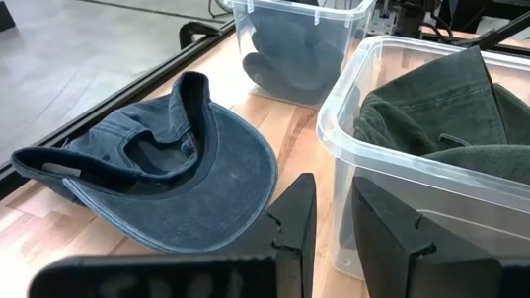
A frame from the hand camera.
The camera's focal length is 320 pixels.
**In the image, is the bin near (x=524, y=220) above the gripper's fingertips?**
Nope.

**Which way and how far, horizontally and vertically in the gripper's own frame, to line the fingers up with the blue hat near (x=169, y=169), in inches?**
The alignment correction needed for the blue hat near (x=169, y=169) in the gripper's frame is 6.5 in to the left and 3.9 in down.

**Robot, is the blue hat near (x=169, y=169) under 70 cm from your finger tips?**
Yep.

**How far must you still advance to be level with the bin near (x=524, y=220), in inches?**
Along where the gripper points, the separation between its tips and the bin near (x=524, y=220) is 1.8 in.

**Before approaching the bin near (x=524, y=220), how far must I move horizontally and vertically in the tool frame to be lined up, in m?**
To center the bin near (x=524, y=220) on the tool axis, the gripper moves 0.104 m to the right and 0.045 m down.

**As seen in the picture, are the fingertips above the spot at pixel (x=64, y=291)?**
Yep.

